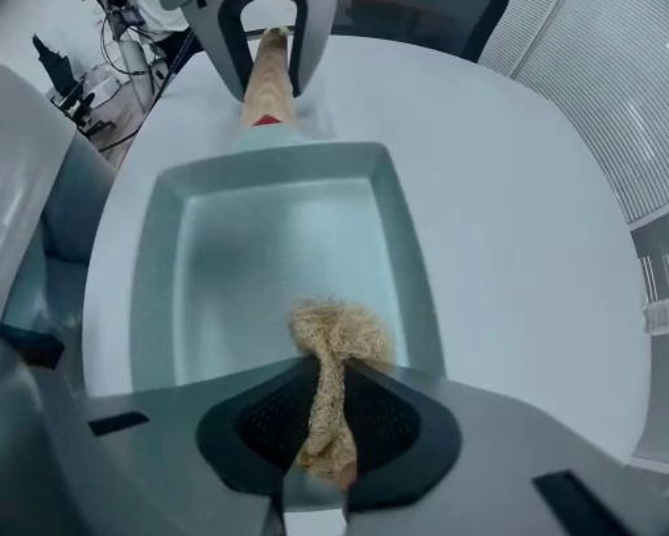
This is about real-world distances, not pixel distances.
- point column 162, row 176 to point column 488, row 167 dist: 289 millimeters.
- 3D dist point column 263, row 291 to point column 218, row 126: 180 millimeters.
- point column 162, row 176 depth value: 106 millimeters.
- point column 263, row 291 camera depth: 120 millimeters.
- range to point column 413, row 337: 105 millimeters.
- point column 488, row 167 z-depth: 163 millimeters.
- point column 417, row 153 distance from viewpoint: 161 millimeters.
